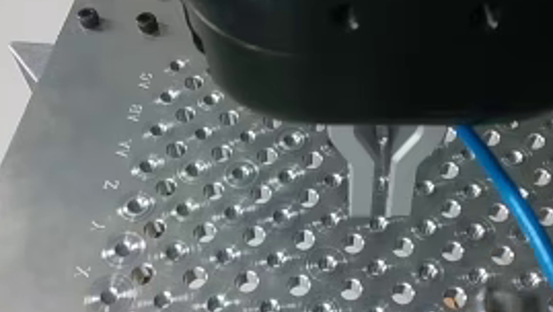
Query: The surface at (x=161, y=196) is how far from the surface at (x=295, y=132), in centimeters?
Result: Straight-line distance, the surface at (x=295, y=132) to the surface at (x=161, y=196): 6.5 centimeters.
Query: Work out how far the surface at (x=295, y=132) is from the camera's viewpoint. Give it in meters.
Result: The surface at (x=295, y=132) sits 0.284 meters from the camera.
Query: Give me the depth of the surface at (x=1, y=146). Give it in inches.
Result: The range from the camera to the surface at (x=1, y=146) is 12.2 inches.
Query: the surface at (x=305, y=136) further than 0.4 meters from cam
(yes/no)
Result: no
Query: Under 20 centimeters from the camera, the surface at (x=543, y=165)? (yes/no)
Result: no
